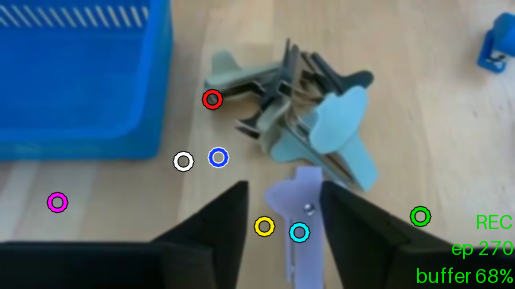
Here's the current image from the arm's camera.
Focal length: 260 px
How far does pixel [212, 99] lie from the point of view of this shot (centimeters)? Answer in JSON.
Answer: {"value_cm": 13.7}
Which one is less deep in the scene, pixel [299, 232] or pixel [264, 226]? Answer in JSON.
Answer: {"value": "pixel [299, 232]"}
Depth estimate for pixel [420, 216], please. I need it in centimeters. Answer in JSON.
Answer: {"value_cm": 13.8}
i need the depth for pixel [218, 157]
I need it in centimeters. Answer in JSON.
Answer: {"value_cm": 14.7}
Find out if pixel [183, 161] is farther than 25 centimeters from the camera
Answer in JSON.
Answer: {"value": false}
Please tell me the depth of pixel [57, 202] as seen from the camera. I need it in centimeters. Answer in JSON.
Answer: {"value_cm": 13.6}
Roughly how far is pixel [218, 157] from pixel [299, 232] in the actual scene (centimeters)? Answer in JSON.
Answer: {"value_cm": 6.5}
